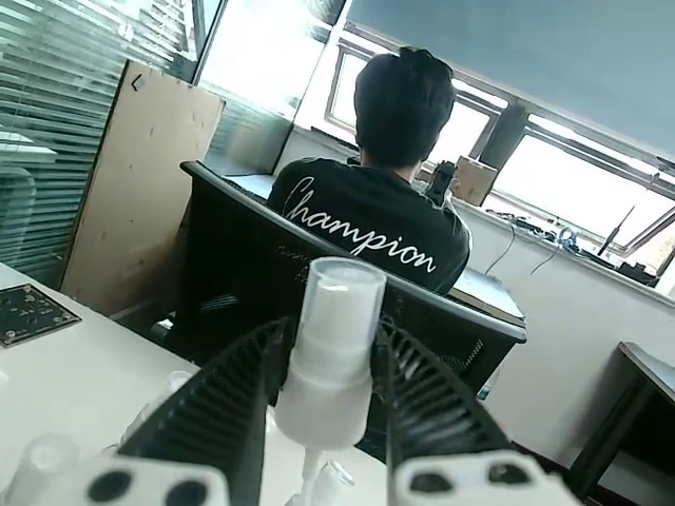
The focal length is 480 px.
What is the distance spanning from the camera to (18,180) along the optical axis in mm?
1070

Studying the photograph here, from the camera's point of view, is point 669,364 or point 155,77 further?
point 669,364

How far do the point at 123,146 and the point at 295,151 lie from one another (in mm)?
1211

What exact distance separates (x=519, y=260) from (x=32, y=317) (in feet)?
6.772

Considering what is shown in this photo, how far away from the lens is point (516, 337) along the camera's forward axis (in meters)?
0.542

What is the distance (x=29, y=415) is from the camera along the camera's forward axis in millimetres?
406

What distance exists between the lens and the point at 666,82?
1861mm

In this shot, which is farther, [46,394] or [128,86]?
[128,86]

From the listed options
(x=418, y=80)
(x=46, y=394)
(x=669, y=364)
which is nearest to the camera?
(x=46, y=394)

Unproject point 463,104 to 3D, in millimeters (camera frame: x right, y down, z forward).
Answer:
(615, -669, 2239)

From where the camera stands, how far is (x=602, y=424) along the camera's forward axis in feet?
6.483

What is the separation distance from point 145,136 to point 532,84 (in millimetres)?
1599

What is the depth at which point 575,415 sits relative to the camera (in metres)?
2.051

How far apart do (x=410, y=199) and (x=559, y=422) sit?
1655mm

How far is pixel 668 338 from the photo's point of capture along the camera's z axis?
6.305ft

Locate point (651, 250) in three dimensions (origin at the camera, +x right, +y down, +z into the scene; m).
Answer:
(1.363, 0.009, 2.048)

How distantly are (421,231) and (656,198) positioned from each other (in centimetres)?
166.4

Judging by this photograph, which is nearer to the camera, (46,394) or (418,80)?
(46,394)

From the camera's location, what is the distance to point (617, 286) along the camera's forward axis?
1.948m

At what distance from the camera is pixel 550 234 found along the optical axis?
6.744 feet

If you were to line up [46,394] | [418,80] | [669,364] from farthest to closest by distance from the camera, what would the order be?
[669,364] > [418,80] > [46,394]

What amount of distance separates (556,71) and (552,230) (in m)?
0.662

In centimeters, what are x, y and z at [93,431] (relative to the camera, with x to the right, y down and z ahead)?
(-20.7, 16.0, 41.8)
